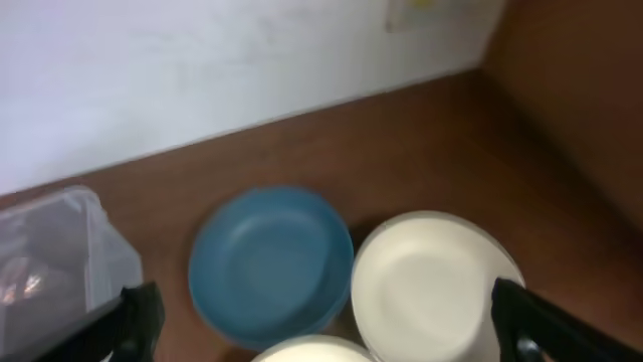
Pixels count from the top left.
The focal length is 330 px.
Projected onto the approach axis, the distance from the fingertips to the blue plate at pixel (268, 262) comes to 28.6 centimetres.
In the left-right direction, the white plate at pixel (432, 287) is displaced from the claw by 14.6 centimetres right.
The lateral correction needed for the blue plate at pixel (268, 262) is to the left.
Seen from the camera, the white plate at pixel (432, 287) lies at a depth of 42.1 centimetres.
